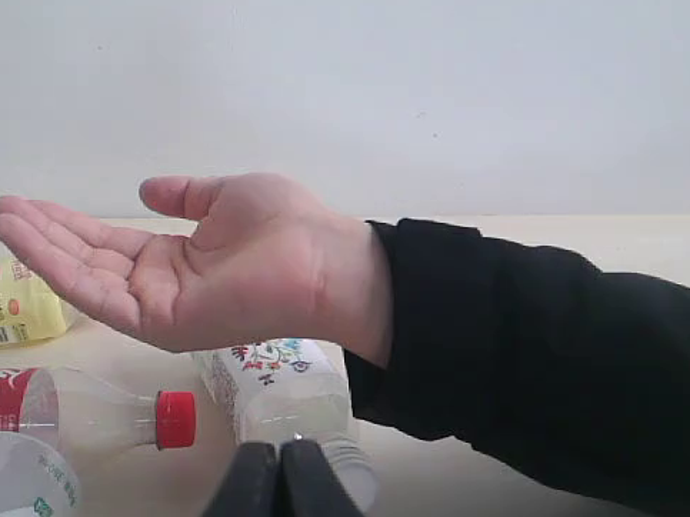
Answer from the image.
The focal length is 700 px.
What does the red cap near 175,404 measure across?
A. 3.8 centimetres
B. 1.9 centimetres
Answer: B
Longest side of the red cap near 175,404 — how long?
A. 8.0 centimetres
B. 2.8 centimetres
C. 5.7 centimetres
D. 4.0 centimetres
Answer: B
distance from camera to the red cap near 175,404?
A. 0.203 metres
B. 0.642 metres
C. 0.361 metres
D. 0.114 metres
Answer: C
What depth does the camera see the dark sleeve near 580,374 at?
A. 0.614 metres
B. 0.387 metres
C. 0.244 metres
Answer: C
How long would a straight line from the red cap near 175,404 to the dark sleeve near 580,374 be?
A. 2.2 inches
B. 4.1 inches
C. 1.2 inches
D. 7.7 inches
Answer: D
